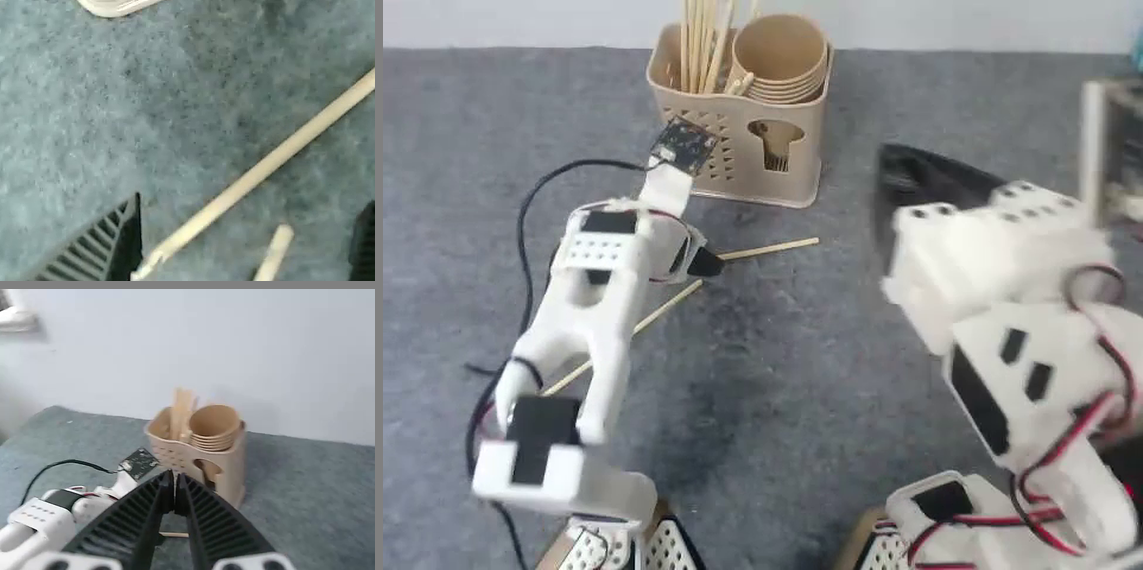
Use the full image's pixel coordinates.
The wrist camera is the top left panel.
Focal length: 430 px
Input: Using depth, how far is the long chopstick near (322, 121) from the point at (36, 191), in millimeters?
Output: Best guess: 102 mm.
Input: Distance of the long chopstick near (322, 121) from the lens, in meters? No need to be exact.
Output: About 0.14 m from the camera.
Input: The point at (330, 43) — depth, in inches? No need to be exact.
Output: 6 in from the camera.
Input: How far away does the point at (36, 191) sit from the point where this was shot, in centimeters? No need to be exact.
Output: It's 16 cm away.
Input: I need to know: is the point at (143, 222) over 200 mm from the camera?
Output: No.
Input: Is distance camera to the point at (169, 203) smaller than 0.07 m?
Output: No.
